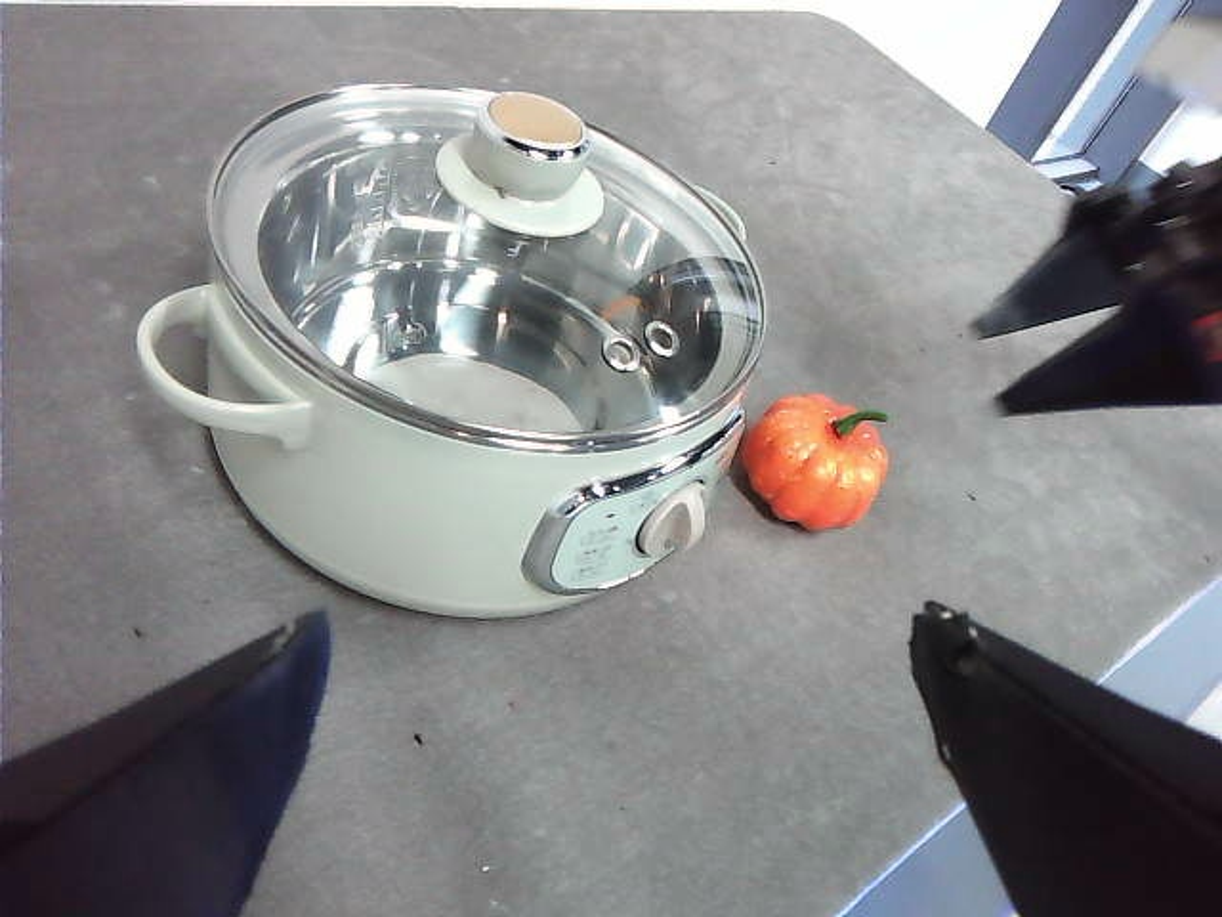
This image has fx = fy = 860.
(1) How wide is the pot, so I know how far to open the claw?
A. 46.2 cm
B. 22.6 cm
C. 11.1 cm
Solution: B. 22.6 cm
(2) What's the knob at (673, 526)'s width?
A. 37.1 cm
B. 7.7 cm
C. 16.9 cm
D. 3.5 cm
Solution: D. 3.5 cm
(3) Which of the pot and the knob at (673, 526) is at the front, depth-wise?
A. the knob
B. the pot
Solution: A. the knob
